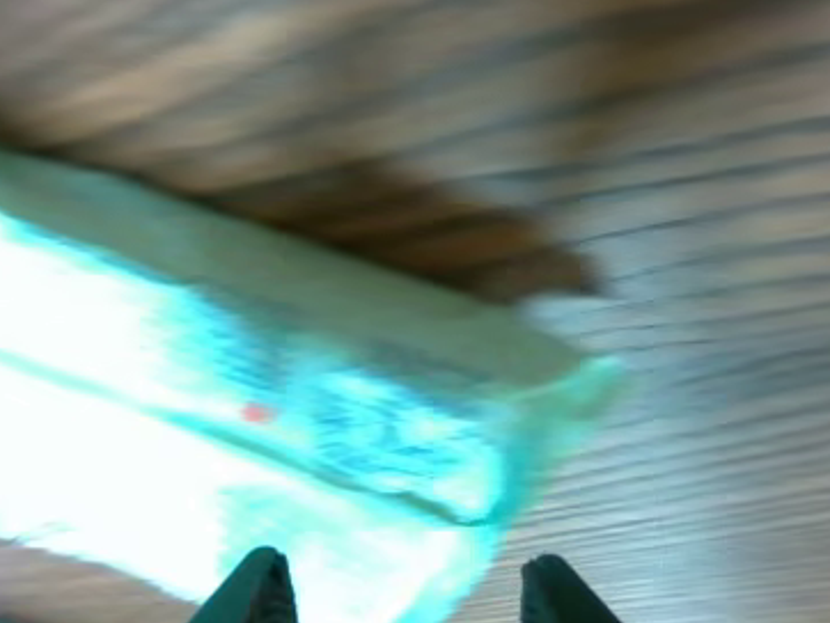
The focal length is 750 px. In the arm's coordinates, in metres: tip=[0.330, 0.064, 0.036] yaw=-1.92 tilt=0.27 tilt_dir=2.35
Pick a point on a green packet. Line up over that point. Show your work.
Green packet: pixel (141, 385)
Going straight down, the gripper lands at: (436, 508)
Gap right in the image ≈ -0.044 m
Gap up in the image ≈ 0.013 m
Image right, in the arm's axes = (cos(yaw), sin(yaw)) = (cos(-1.92), sin(-1.92)) = (-0.342, -0.940)
Image up, in the arm's axes = (-sin(yaw), cos(yaw)) = (0.940, -0.342)
Move = gap right * image right + gap up * image up = -0.044 * (-0.342, -0.940) + 0.013 * (0.940, -0.342) = (0.027, 0.037) m
New position = tip + move = (0.330, 0.064) + (0.027, 0.037) = (0.357, 0.101) m
Length of the move = sqrt(0.027^2 + 0.037^2) = 0.046 m
Lined up already (within 0.02 m)? 0.046 >= 0.02, so no
